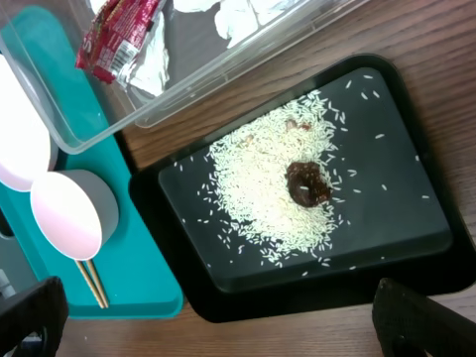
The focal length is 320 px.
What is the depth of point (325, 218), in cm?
29.8
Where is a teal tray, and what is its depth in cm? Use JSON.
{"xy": [140, 284], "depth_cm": 45.0}
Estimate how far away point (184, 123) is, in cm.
33.4
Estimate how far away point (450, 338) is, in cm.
6.4
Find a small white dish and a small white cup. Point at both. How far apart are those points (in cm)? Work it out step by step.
Small white dish: at (17, 149), depth ~ 45.9 cm
Small white cup: at (78, 224), depth ~ 42.4 cm
Offset across the image ~ 14.6 cm
Depth offset = 45.9 - 42.4 = 3.5 cm
Straight-line distance = sqrt(offset across the image**2 + depth offset**2) = sqrt(14.6**2 + 3.5**2) = 15.0 cm
